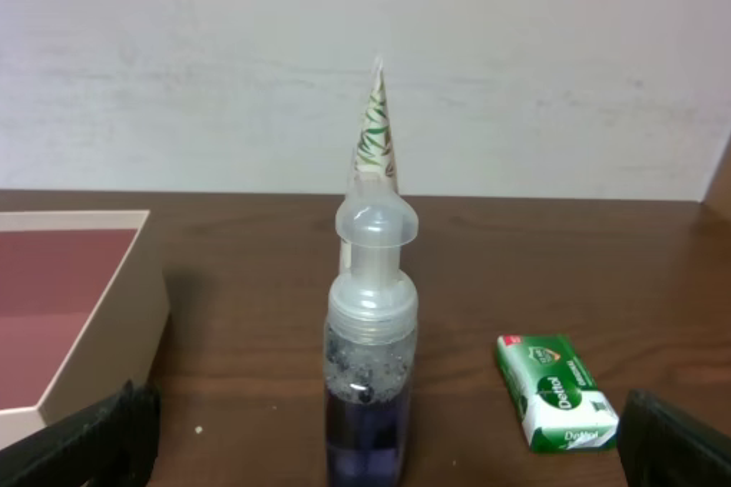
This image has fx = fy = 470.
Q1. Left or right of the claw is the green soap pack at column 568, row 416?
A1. right

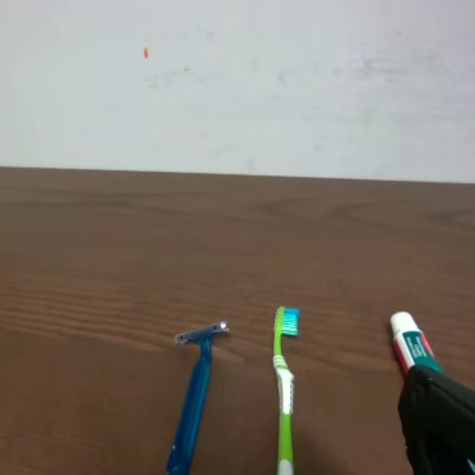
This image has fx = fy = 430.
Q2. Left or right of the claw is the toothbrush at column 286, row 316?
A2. right

